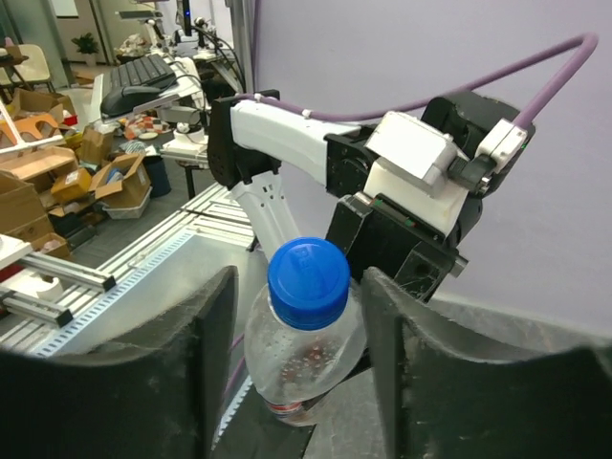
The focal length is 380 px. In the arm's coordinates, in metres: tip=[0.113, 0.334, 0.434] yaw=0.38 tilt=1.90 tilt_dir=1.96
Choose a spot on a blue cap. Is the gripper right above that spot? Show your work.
Blue cap: at (309, 273)
Where the gripper would land: (299, 274)
Gap right in the picture ≈ 0.003 m
Gap up in the picture ≈ -0.011 m
Picture right, in the arm's axes = (cos(yaw), sin(yaw)) = (cos(0.38), sin(0.38)) = (0.929, 0.371)
Picture up, in the arm's axes = (-sin(yaw), cos(yaw)) = (-0.371, 0.929)
Move = gap right × picture right + gap up × picture up = 0.003 × (0.929, 0.371) + (-0.011) × (-0.371, 0.929) = (0.007, -0.009) m
Goal = tip + move = (0.113, 0.334) + (0.007, -0.009) = (0.120, 0.325) m
Distance to move = √(0.007² + (-0.009)²) = 0.011 m
Lined up (within 0.02 m)? 0.011 < 0.02, so yes
